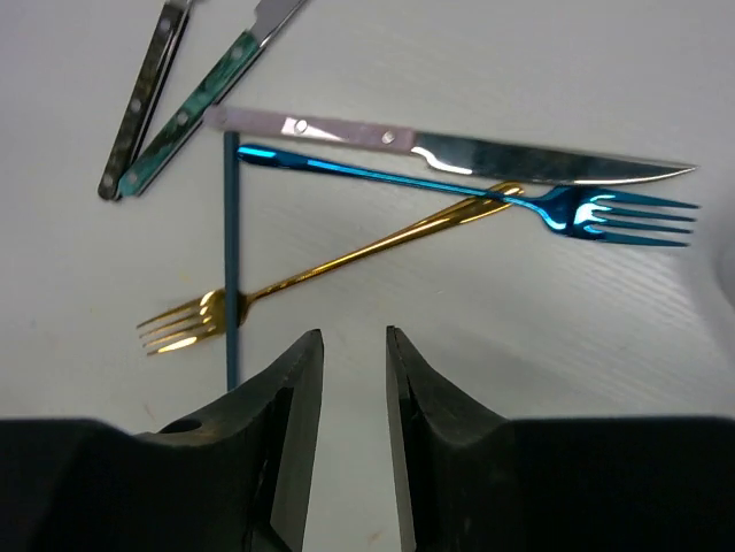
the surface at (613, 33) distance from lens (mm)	196
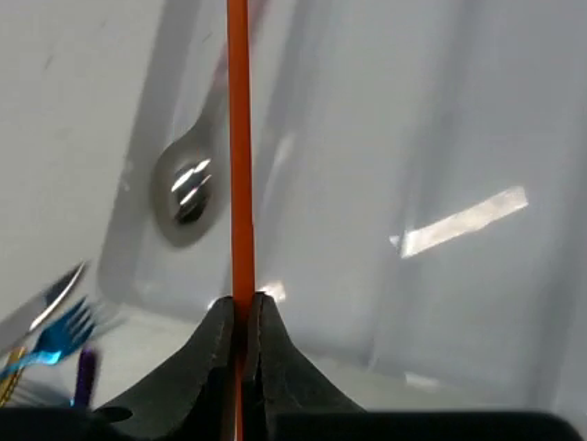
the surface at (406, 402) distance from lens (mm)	283
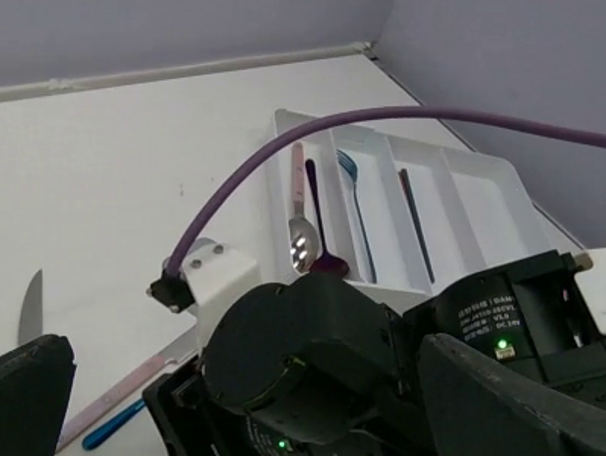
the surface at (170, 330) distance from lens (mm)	498
